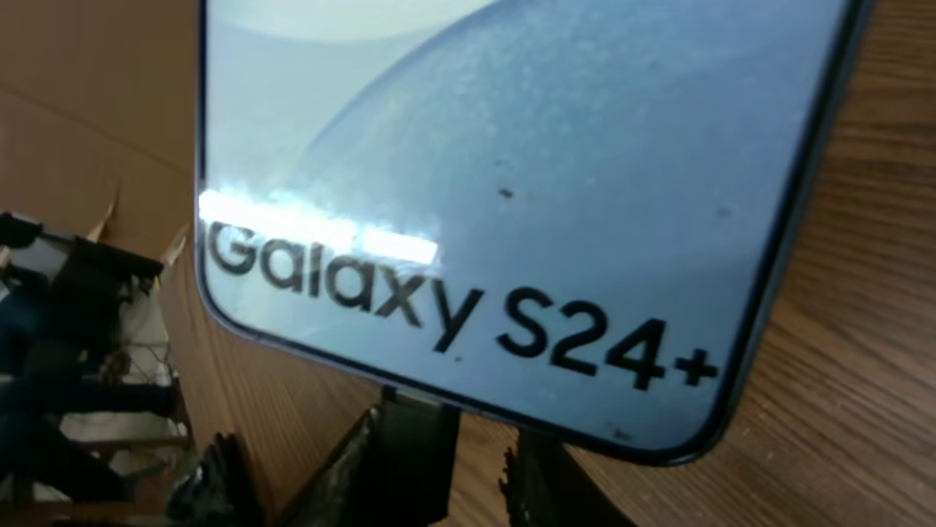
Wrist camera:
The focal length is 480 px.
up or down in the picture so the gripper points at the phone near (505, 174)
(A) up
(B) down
A

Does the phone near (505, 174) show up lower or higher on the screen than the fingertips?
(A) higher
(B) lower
A

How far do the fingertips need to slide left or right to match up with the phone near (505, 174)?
0.5 cm to the right

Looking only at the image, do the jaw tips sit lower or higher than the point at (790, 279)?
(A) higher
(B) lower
B

